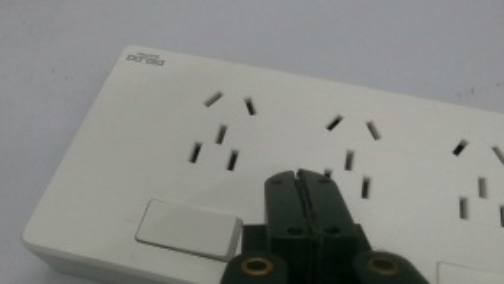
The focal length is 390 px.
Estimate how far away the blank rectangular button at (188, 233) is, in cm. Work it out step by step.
True span: about 1.3 cm
Edge pixels: (185, 250), (194, 209)
Span in the image = sqrt((194 - 185)^2 + (250 - 209)^2) = 42 px
Distance = focal length * true span / span in the image = 390 * 1.3 / 42 = 12.1 cm
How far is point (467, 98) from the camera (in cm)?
17.6
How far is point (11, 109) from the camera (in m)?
0.166
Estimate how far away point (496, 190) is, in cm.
12.5
